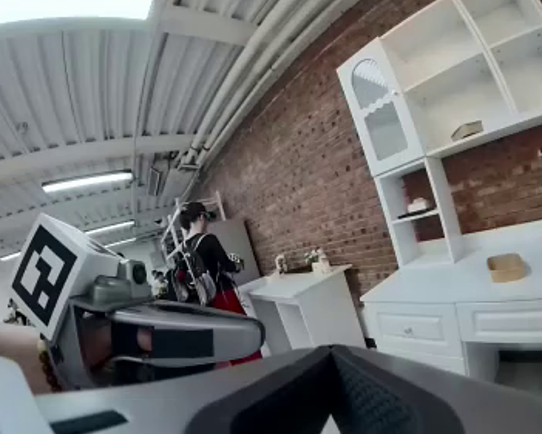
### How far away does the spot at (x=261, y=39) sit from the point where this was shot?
1.6 m

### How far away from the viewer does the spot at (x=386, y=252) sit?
1.5 m

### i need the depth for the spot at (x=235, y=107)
2.5 m

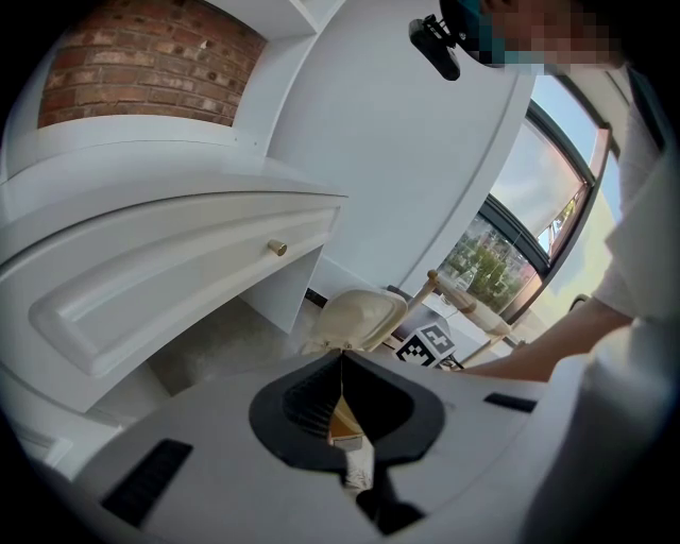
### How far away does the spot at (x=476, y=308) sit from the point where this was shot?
0.3 m

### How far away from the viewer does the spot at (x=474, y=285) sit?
1.1 m

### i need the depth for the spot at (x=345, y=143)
0.7 m

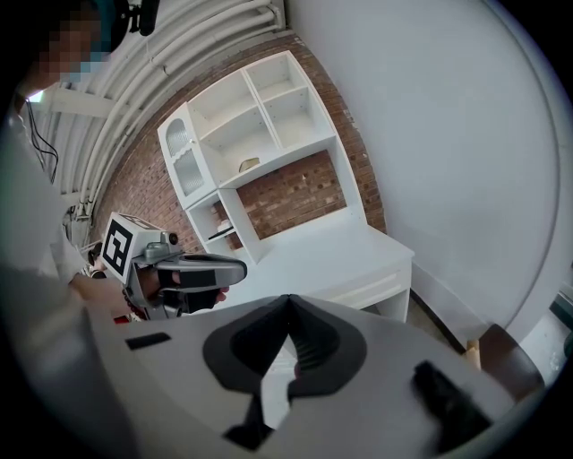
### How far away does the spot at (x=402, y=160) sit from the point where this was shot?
0.6 m

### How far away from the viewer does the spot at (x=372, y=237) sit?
0.6 m

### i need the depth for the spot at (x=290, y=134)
0.8 m

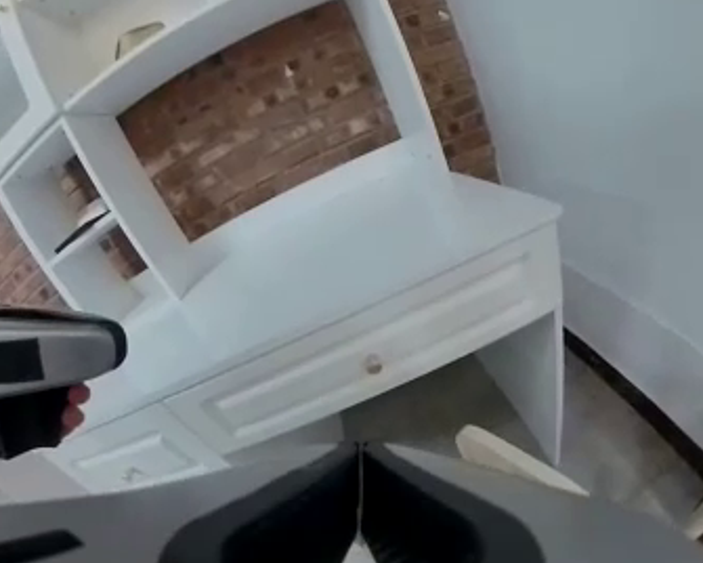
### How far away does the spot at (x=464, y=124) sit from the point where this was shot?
1.0 m

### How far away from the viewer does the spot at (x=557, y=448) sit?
0.7 m

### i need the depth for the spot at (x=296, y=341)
0.4 m

